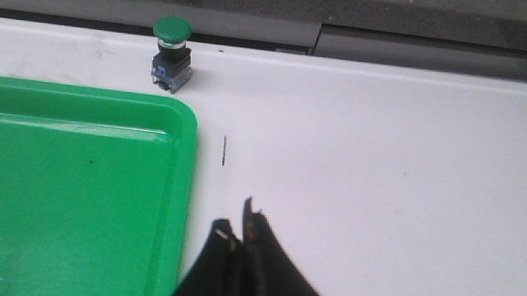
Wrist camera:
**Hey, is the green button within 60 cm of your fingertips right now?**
yes

